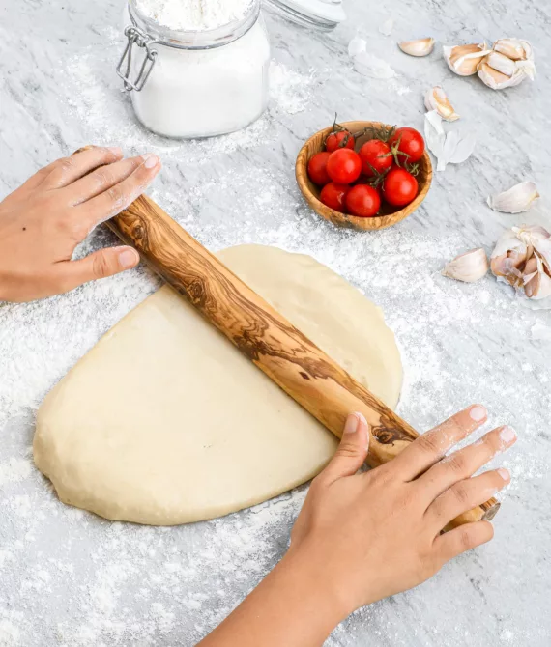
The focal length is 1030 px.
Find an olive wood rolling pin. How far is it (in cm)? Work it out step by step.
Location: (267, 335)
Edges: (125, 210), (490, 518)
Span in the image = sqrt((490 - 125)^2 + (518 - 210)^2) = 478 px
Physical span: about 34.3 cm
Depth = focal length * physical span / span in the image = 1030 * 34.3 / 478 = 73.9 cm
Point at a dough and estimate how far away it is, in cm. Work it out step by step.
Location: (205, 402)
Edges: (48, 477), (379, 312)
Span in the image = sqrt((379 - 48)^2 + (477 - 312)^2) = 370 px
Physical span: about 26.3 cm
Depth = focal length * physical span / span in the image = 1030 * 26.3 / 370 = 73.2 cm
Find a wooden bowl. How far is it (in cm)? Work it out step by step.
Location: (354, 219)
Edges: (297, 162), (420, 204)
Span in the image = sqrt((420 - 297)^2 + (204 - 162)^2) = 130 px
Physical span: about 10.2 cm
Depth = focal length * physical span / span in the image = 1030 * 10.2 / 130 = 80.8 cm
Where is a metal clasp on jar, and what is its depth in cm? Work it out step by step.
Location: (128, 58)
Edges: (132, 89), (140, 29)
Span in the image = sqrt((140 - 132)^2 + (89 - 29)^2) = 61 px
Physical span: about 4.7 cm
Depth = focal length * physical span / span in the image = 1030 * 4.7 / 61 = 79.4 cm
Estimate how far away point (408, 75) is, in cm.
92.8
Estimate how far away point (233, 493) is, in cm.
71.0
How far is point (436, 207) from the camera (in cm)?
85.3
